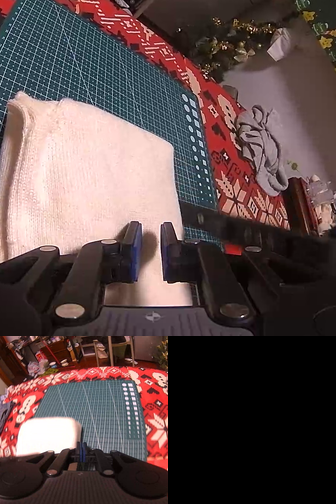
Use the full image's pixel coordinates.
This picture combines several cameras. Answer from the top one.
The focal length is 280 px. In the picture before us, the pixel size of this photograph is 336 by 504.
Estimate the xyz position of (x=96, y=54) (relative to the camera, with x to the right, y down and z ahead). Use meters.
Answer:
(-0.076, -0.122, 0.275)

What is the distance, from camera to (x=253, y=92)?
1.525 metres

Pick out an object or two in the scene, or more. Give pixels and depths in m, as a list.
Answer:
- folded cream knit garment (83, 180): 0.149 m
- green cutting mat (94, 61): 0.269 m
- crumpled grey garment (263, 147): 0.511 m

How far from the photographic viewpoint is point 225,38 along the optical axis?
1509 mm

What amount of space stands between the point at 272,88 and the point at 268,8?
0.560 meters

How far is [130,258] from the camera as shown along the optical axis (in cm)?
10.7

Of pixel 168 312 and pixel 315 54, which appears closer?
pixel 168 312

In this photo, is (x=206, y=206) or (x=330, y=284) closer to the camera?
(x=330, y=284)

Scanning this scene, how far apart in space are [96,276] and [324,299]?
65 mm

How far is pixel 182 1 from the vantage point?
1519 mm

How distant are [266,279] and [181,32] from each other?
1.842m

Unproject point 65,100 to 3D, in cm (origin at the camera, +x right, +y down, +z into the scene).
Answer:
(-6.2, -4.2, 15.8)

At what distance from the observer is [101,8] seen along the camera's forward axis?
0.327m

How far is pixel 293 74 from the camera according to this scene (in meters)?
1.364

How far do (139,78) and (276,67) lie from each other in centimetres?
138.5

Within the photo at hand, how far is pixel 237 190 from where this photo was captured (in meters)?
0.422

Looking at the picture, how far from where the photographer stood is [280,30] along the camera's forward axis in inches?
52.38

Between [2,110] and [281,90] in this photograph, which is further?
[281,90]
